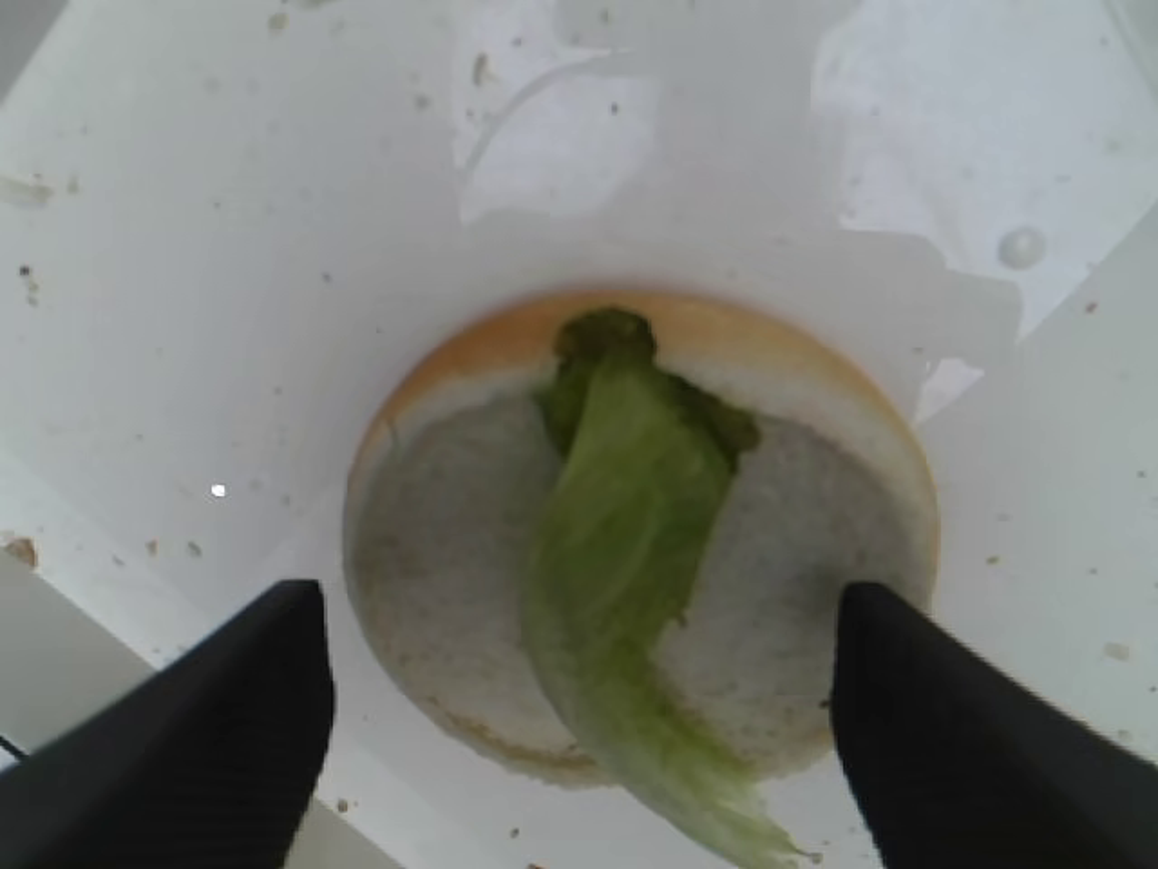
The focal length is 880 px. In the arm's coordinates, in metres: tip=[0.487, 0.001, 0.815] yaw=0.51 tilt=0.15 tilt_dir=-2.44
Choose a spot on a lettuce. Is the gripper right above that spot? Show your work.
Lettuce: at (648, 444)
Spot straight below the gripper: (587, 632)
Error right in the image ~ 0.008 m
Error up in the image ~ 0.028 m
Image right, in the arm's axes = (cos(yaw), sin(yaw)) = (cos(0.51), sin(0.51)) = (0.873, 0.488)
Image up, in the arm's axes = (-sin(yaw), cos(yaw)) = (-0.488, 0.873)
Move = error right * image right + error up * image up = 0.008 * (0.873, 0.488) + 0.028 * (-0.488, 0.873) = (-0.007, 0.028) m
New position = tip + move = (0.487, 0.001) + (-0.007, 0.028) = (0.480, 0.029) m
Distance to move = sqrt((-0.007)**2 + 0.028**2) = 0.029 m
Lined up (within 0.02 m)? 0.029 >= 0.02, so no
